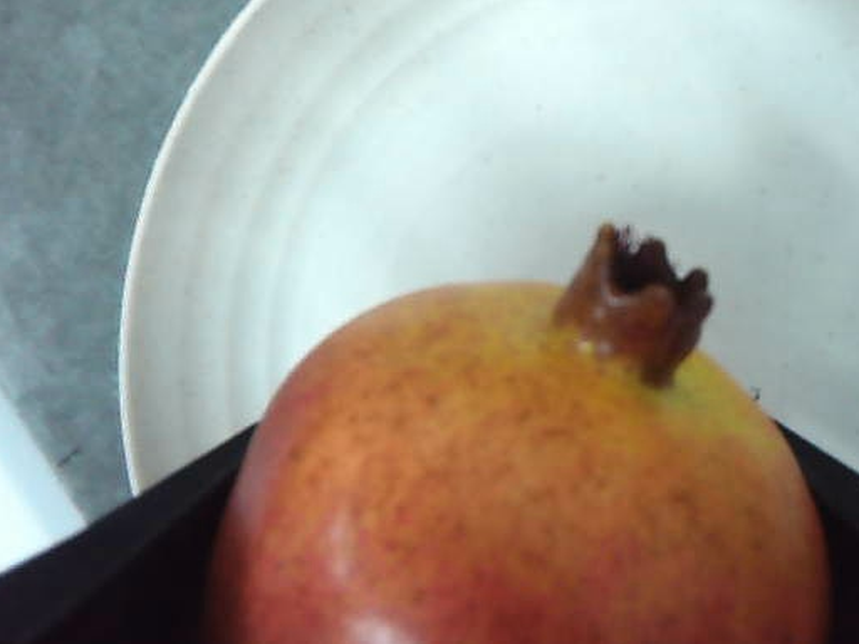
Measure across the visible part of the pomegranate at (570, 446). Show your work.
True size ~ 6.0 cm
Edge pixels: (250, 446), (787, 446)
Apparent size = 787 - 250 = 537 px
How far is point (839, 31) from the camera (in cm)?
13.4
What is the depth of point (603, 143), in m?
0.149
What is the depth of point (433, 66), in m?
0.153
